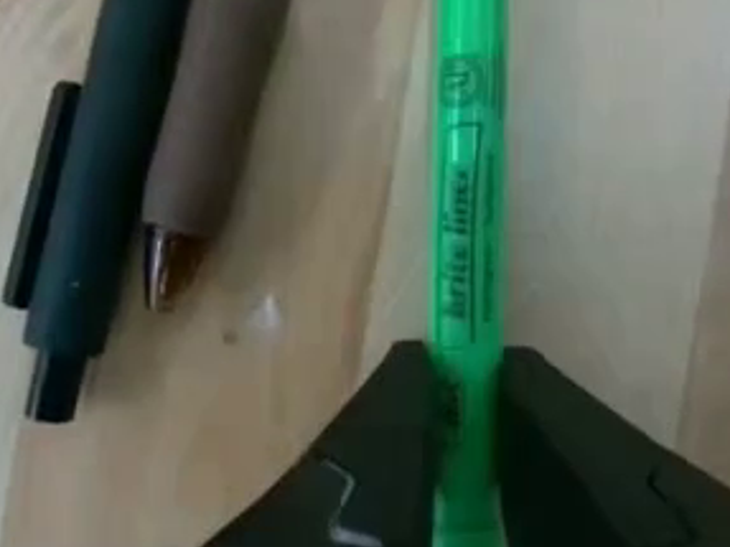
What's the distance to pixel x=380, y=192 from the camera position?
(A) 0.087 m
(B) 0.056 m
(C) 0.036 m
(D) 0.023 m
A
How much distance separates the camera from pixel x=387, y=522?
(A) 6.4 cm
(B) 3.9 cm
A
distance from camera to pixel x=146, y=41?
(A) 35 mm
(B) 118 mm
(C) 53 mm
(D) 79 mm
D
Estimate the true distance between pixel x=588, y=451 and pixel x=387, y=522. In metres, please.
0.022 m
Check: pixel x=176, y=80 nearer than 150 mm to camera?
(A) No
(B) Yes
B
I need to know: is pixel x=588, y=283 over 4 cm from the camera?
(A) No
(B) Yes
B
